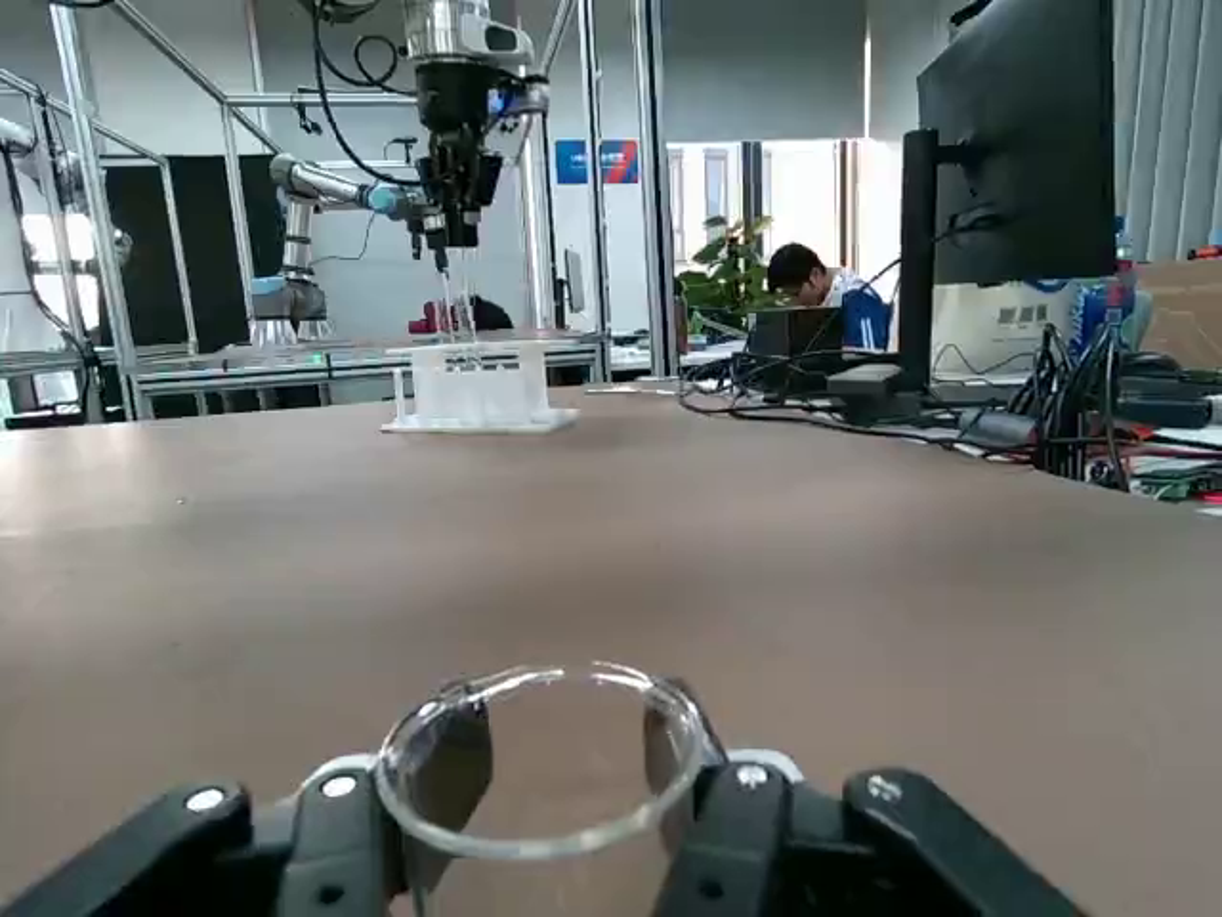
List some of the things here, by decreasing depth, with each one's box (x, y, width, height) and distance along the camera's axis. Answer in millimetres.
plastic water bottle: [1069, 216, 67, 143], 1147 mm
black computer monitor: [899, 0, 218, 388], 816 mm

